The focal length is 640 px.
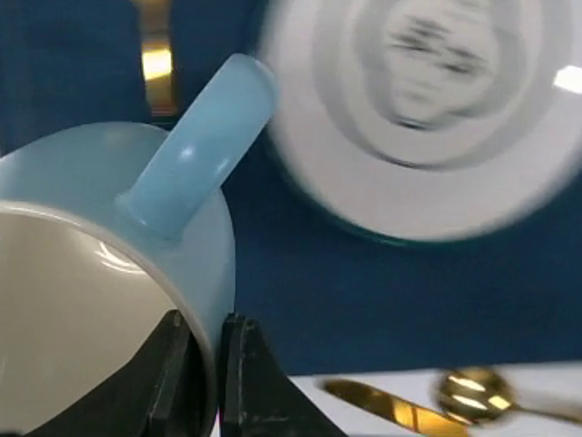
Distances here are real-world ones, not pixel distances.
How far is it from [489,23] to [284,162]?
0.120 m

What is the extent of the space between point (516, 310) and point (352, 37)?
18.4 cm

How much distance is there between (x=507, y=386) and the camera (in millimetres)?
391

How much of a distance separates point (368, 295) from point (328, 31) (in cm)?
14.4

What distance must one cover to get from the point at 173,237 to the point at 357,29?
0.212 metres

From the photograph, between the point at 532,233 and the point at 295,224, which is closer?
the point at 295,224

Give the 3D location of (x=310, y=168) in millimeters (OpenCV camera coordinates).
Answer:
(9, -25, 324)

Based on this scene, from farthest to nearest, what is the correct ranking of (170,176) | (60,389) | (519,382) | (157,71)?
(519,382) > (157,71) > (60,389) > (170,176)

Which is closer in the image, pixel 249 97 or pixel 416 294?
pixel 249 97

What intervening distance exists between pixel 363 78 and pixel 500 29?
7.1 cm

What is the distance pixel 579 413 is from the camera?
407mm

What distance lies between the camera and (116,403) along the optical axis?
8.8cm

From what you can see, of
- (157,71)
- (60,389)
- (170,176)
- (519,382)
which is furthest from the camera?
(519,382)

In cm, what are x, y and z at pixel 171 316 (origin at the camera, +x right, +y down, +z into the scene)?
(-2.6, 2.2, 13.7)

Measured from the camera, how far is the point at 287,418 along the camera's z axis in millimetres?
85

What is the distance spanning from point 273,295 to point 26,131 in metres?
0.155

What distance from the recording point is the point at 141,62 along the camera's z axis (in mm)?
306

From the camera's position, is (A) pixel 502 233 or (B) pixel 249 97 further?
(A) pixel 502 233

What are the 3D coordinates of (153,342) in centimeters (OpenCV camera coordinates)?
(-2.7, 2.4, 12.0)

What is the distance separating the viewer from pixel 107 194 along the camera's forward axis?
133 millimetres

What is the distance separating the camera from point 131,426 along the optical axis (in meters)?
0.079

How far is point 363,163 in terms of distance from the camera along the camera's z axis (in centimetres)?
33.3

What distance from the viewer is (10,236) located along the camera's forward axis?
18.2cm
